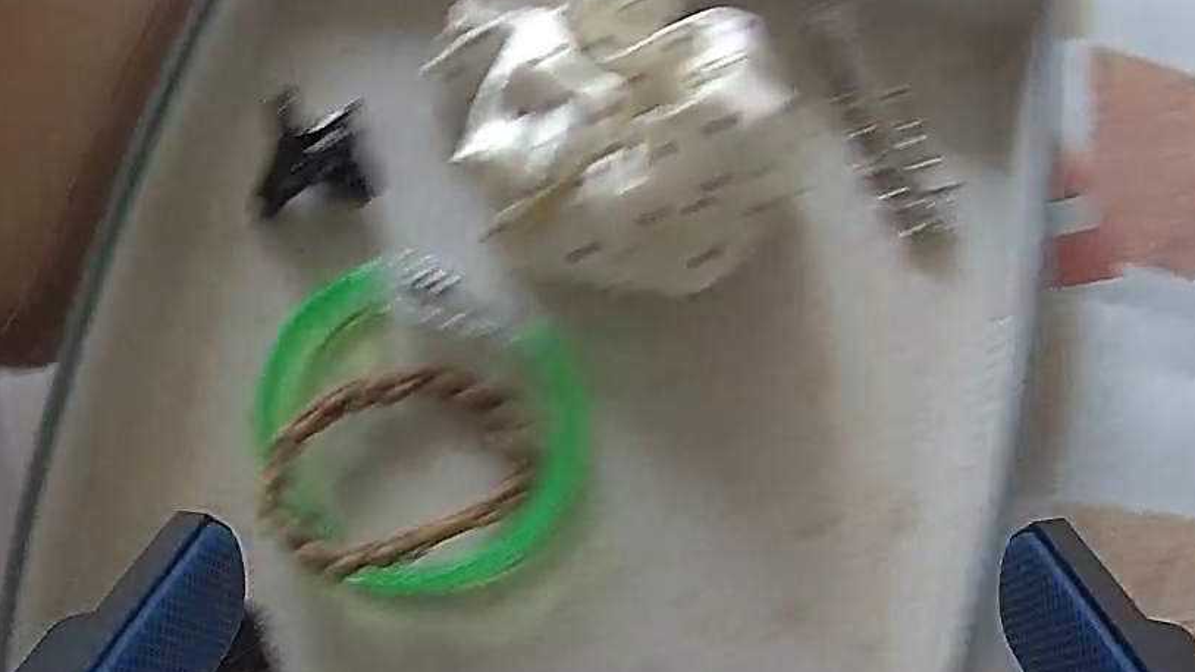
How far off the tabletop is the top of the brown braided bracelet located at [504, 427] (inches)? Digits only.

1.1

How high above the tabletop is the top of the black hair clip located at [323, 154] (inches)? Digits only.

1.3

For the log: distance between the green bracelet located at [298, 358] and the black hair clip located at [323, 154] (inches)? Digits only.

1.9

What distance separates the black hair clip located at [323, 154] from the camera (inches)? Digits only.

8.2

